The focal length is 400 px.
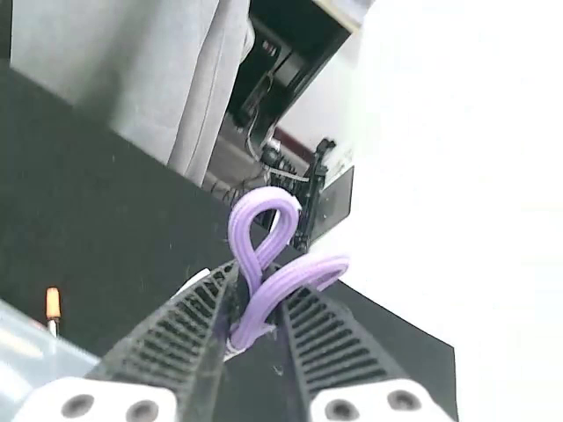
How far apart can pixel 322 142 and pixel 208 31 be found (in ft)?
4.99

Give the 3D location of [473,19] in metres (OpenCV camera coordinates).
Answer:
(0.590, -0.557, 1.185)

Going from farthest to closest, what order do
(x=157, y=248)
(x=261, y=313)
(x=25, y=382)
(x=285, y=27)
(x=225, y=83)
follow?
1. (x=285, y=27)
2. (x=225, y=83)
3. (x=157, y=248)
4. (x=25, y=382)
5. (x=261, y=313)

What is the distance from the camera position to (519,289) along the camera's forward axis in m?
0.63

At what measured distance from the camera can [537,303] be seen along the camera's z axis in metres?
0.59

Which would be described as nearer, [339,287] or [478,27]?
[339,287]

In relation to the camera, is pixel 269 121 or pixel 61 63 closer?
pixel 61 63

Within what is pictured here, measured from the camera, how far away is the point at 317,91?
1.94 m

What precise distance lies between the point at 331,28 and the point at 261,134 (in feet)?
2.06

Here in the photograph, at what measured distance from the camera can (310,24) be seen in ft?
5.69

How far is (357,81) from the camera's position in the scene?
1.80 m

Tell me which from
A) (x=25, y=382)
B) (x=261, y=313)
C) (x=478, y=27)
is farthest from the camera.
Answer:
(x=478, y=27)

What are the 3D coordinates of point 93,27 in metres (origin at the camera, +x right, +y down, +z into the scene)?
(-0.238, -0.232, 0.517)

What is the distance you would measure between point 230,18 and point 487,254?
601 mm

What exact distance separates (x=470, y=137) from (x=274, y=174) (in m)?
1.09

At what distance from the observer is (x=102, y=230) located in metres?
0.43

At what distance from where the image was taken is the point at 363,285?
39.23 inches

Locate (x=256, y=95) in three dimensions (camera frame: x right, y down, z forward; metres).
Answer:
(-0.101, -0.553, 1.981)

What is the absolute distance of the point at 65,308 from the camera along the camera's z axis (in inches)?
14.68

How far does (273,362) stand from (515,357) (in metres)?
0.39

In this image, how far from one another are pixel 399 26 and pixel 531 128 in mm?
1082

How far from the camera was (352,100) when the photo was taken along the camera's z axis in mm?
1786

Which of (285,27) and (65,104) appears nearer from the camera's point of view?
(65,104)
